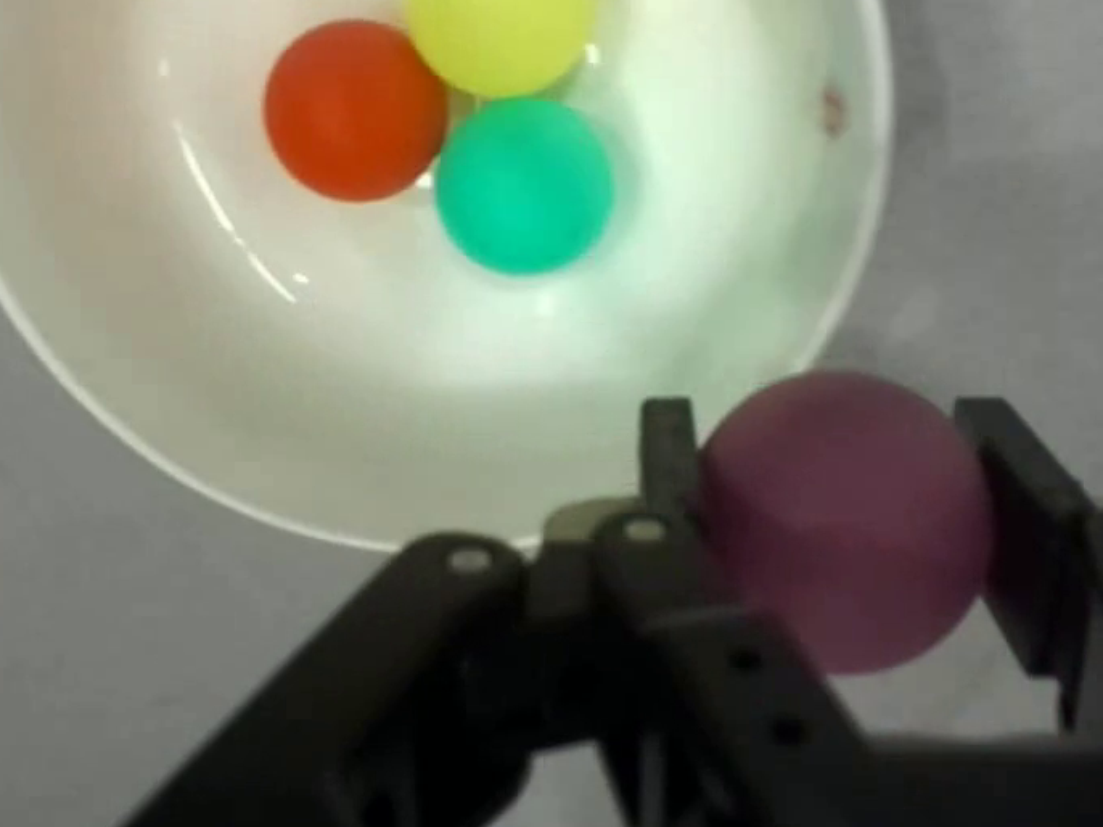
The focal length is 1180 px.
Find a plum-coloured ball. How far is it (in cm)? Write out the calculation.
Pixel: (849, 536)
Edges: (743, 405), (959, 621)
Span in pixels = sqrt((959 - 743)^2 + (621 - 405)^2) = 305 px
Real span: about 3.8 cm
Distance from the camera = focal length * real span / span in pixels = 1180 * 3.8 / 305 = 14.7 cm
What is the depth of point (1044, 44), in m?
0.264
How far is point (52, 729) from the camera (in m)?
0.382
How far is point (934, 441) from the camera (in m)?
0.150
